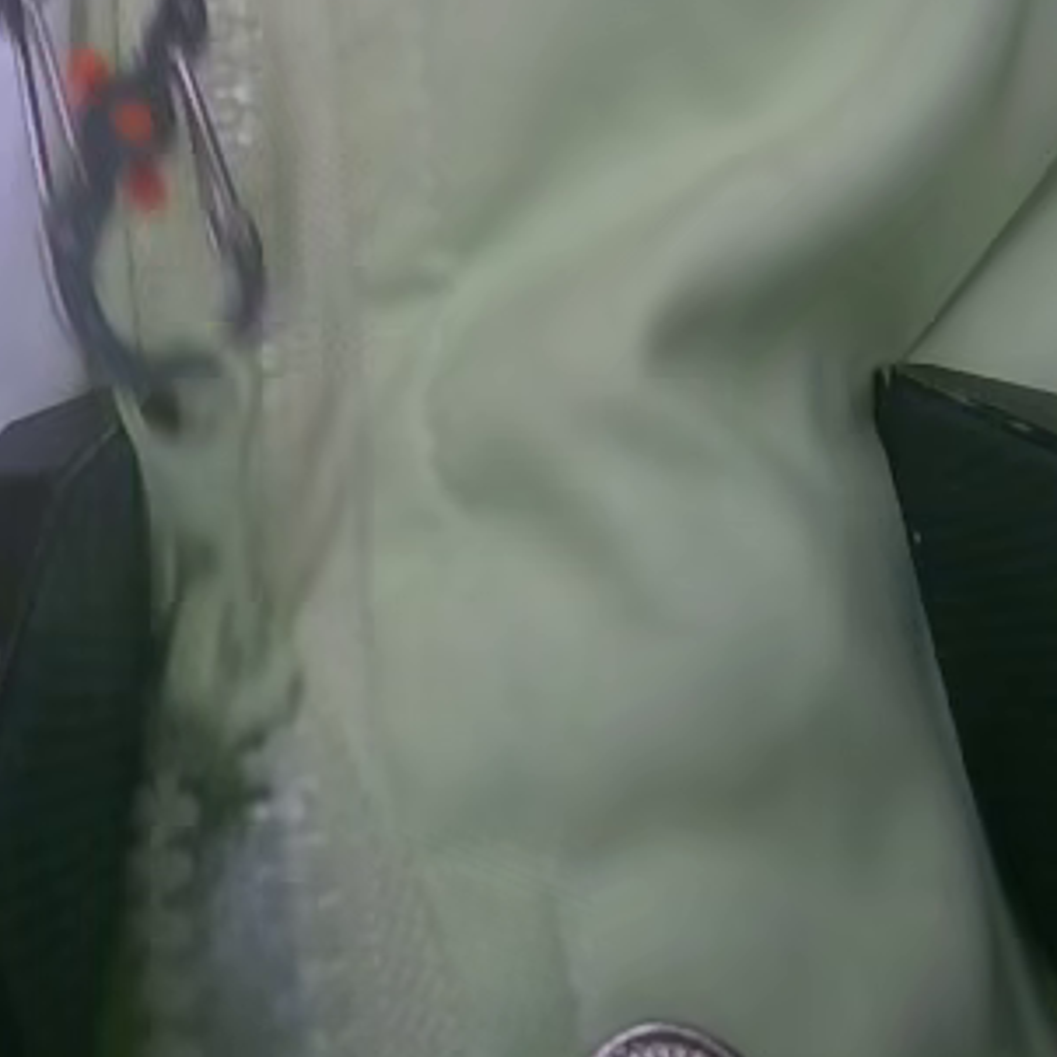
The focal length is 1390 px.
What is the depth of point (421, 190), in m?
0.10
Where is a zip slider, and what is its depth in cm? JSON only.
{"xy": [106, 127], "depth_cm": 9.7}
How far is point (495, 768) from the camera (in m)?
0.08
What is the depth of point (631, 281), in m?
0.09
